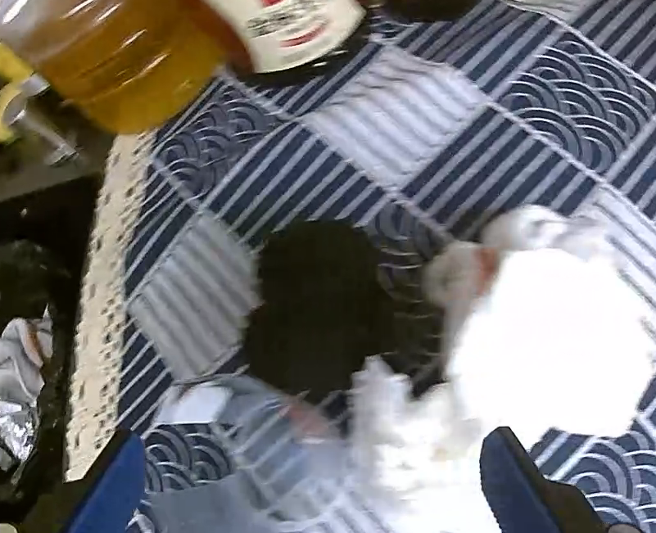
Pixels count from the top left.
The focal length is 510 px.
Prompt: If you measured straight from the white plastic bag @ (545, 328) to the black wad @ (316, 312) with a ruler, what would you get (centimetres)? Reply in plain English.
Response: The distance from the white plastic bag @ (545, 328) to the black wad @ (316, 312) is 9.1 cm.

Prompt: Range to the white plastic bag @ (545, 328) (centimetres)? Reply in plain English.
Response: The camera's distance to the white plastic bag @ (545, 328) comes out to 14.6 cm.

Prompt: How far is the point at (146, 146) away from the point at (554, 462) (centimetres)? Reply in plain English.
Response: Going straight from the point at (146, 146) to the point at (554, 462) covers 30.4 cm.

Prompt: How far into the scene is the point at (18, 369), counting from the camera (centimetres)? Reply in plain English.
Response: Measured from the camera, the point at (18, 369) is 40.7 cm away.

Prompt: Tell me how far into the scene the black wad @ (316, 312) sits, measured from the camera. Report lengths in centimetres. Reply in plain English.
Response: Measured from the camera, the black wad @ (316, 312) is 20.1 cm away.

